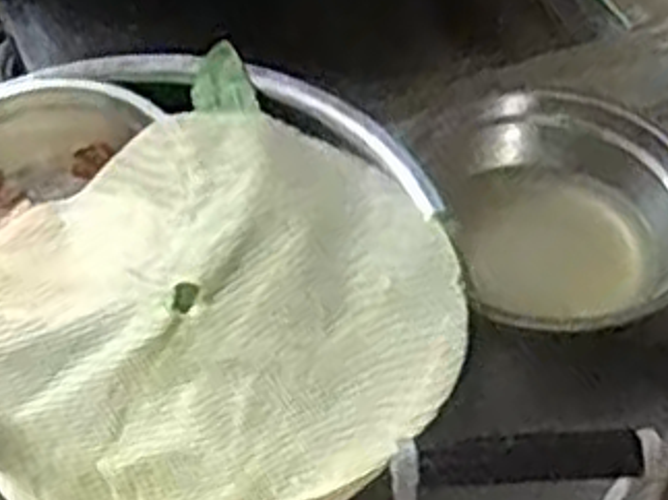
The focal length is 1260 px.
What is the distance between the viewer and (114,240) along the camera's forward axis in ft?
2.33

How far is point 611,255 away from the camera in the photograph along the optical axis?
766mm

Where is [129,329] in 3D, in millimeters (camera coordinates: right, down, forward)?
(-108, 42, 655)

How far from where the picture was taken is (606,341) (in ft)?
2.42

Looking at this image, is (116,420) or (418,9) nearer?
(116,420)

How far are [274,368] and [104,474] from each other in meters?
0.10

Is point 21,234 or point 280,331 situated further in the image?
point 21,234

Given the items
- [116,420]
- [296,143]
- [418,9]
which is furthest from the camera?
[418,9]

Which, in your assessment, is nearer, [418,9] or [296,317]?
[296,317]

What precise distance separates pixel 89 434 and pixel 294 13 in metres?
0.97

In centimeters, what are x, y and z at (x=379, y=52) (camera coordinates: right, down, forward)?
(5.7, -24.8, 158.8)

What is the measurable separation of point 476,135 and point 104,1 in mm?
717

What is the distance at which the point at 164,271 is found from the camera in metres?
0.68

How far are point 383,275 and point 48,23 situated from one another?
2.754 ft

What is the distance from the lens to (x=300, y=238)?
696 mm

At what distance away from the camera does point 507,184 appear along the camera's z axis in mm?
811

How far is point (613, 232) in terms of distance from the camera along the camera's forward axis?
772 millimetres

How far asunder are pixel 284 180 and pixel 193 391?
0.15 meters

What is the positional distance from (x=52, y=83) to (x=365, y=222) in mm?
218

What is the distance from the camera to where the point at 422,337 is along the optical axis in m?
0.64

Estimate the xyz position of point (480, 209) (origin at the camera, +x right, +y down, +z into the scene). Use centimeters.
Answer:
(9.3, -2.6, 80.9)

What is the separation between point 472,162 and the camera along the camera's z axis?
31.97 inches

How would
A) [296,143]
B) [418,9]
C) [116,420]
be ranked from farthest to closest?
[418,9] → [296,143] → [116,420]
